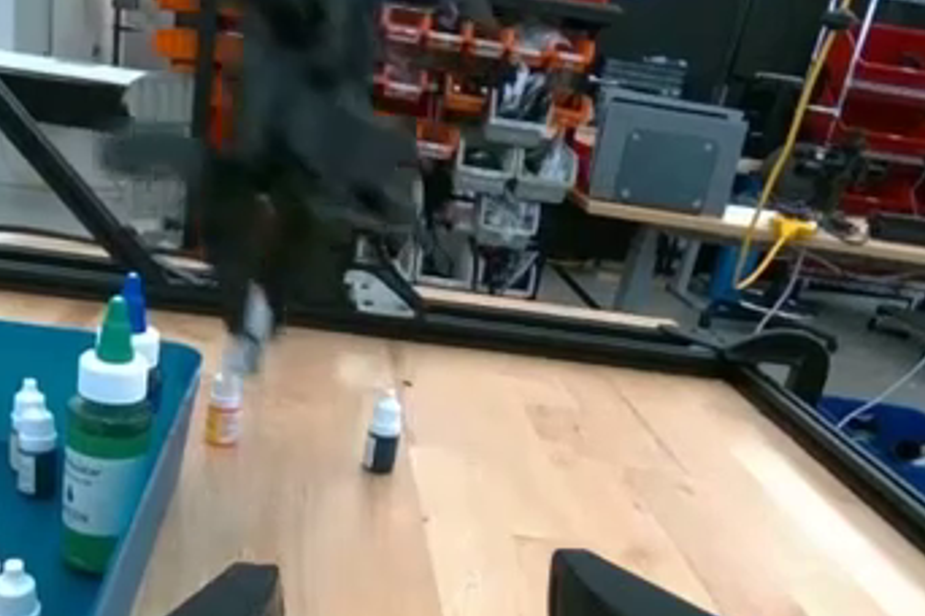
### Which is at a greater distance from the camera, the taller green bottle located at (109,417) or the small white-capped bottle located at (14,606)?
the taller green bottle

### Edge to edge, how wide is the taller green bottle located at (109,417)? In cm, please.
3.3 cm

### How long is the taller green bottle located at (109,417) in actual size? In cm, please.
11.3 cm

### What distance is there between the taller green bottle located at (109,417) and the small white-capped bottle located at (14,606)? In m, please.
0.088 m

